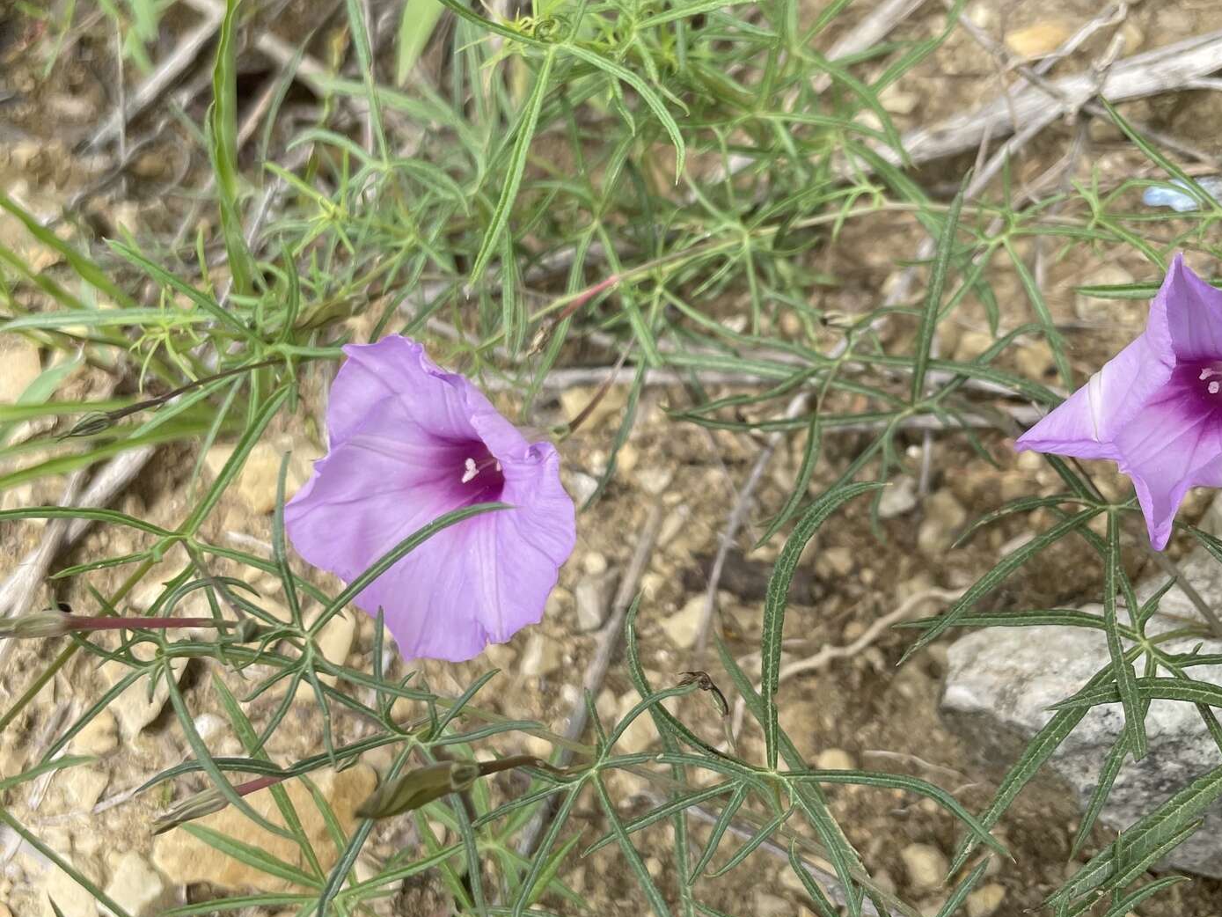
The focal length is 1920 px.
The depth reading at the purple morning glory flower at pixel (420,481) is 414mm.
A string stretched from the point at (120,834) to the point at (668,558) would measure 142mm.
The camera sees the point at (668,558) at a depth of 468mm.
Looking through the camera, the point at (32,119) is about 539mm away.
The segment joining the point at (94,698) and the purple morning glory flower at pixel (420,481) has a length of 101mm.
